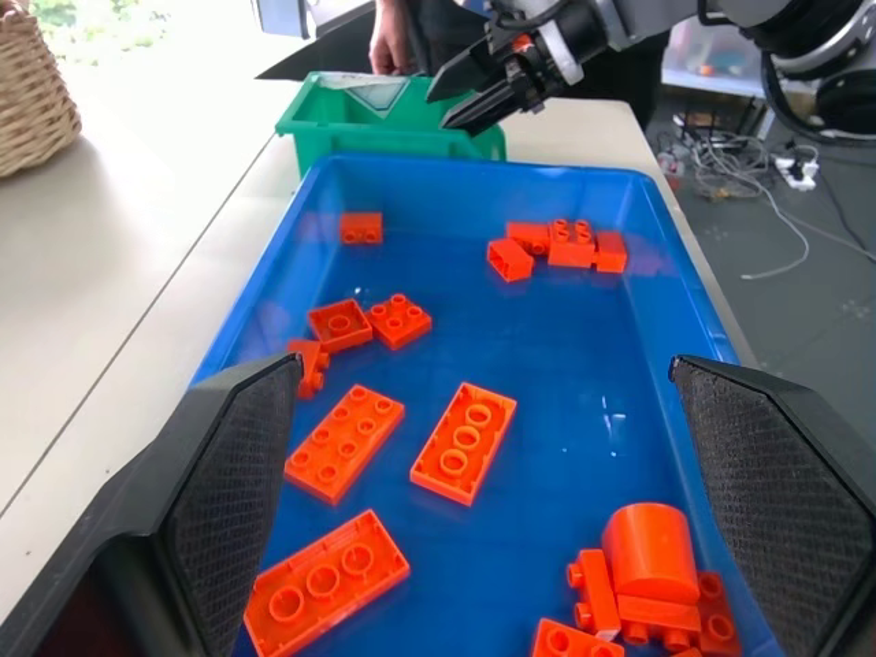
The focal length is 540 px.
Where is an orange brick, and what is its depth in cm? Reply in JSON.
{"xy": [336, 452], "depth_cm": 24.5}
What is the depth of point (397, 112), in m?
0.472
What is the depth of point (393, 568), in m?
0.208
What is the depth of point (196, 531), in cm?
6.2
